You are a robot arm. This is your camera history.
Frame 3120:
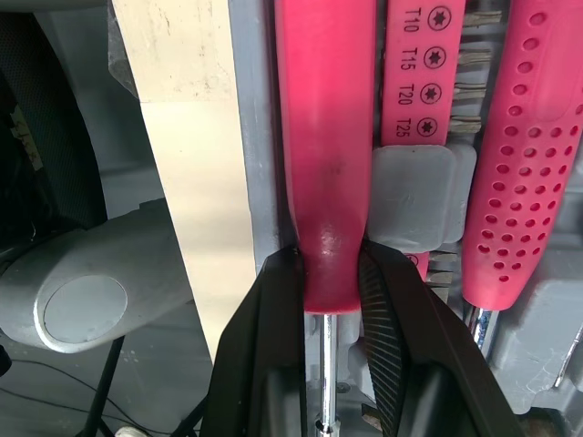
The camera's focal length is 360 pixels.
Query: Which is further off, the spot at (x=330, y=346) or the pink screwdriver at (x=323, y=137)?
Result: spot at (x=330, y=346)
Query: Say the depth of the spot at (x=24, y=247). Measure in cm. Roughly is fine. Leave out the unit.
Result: 25
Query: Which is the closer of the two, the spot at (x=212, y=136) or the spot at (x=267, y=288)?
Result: spot at (x=267, y=288)
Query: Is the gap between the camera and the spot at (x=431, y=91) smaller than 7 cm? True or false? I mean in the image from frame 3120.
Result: false
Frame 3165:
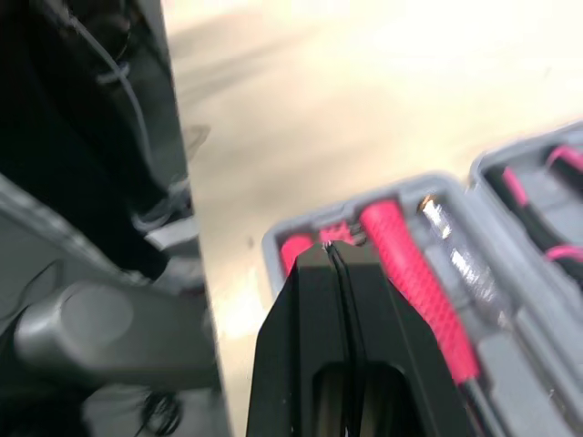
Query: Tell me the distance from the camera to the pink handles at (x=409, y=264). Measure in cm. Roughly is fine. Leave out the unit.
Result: 18
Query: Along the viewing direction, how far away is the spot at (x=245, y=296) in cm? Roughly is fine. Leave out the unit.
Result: 22
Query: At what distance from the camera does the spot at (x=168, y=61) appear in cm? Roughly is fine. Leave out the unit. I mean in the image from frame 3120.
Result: 11
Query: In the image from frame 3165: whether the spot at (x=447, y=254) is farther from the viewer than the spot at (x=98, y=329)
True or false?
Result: false
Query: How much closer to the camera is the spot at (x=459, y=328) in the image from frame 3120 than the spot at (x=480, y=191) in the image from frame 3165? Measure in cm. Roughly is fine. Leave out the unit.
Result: 14
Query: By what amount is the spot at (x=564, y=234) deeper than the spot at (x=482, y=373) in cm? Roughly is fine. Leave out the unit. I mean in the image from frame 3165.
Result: 3
